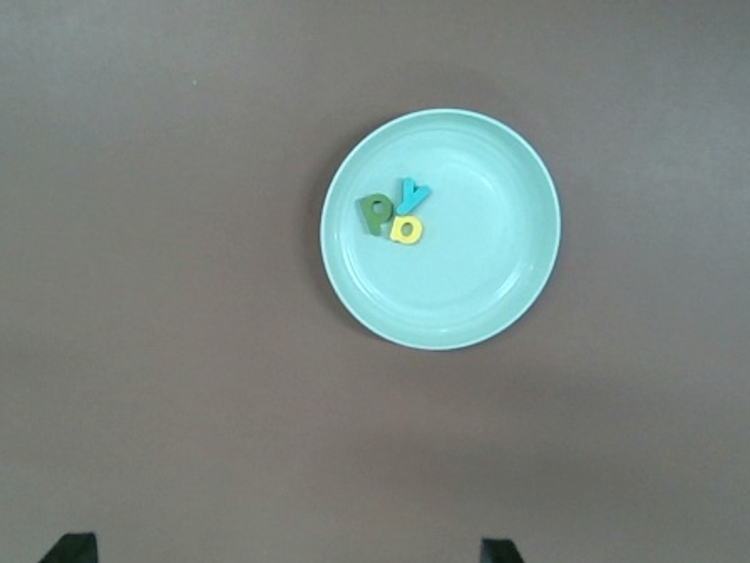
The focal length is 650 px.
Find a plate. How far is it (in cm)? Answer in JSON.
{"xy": [451, 289], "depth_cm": 56.6}
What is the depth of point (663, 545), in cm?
63.4
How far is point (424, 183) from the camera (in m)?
0.54
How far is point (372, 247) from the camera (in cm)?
55.4
